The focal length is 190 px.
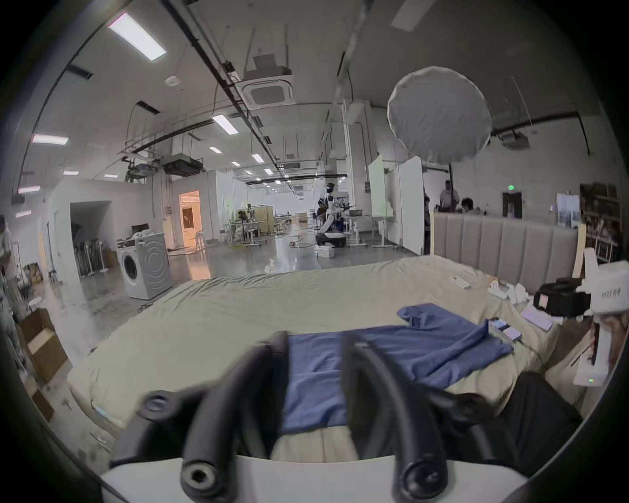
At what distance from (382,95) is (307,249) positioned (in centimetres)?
572.2

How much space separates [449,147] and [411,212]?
2.162 metres

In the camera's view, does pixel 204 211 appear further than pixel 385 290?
Yes

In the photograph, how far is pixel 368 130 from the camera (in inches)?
219.00

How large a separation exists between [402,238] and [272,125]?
675.7 centimetres

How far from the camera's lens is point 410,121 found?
3.576 ft

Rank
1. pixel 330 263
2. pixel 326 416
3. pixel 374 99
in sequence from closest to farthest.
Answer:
1. pixel 326 416
2. pixel 330 263
3. pixel 374 99

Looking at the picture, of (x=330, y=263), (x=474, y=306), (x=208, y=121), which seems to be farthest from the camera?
(x=208, y=121)

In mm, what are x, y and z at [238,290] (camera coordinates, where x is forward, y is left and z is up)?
(966, 425, -211)

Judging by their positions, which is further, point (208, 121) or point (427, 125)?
point (208, 121)

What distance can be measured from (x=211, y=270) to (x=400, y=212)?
4016mm

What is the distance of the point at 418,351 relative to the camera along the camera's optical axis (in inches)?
16.70

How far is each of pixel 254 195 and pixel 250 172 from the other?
1.062 m

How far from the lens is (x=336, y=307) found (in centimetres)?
73.1

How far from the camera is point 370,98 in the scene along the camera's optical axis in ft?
15.686

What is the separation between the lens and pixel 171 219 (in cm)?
602.8

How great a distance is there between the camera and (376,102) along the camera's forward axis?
501.7 cm

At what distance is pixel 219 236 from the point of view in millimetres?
6549

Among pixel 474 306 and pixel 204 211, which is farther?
pixel 204 211

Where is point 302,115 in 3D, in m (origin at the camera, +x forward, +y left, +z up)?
(6.011, 0.466, 5.326)

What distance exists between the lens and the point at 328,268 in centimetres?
293.1

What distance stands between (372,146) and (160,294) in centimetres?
703.2

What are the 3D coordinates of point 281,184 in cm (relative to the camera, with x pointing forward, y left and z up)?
(718.2, 136.2, 275.5)
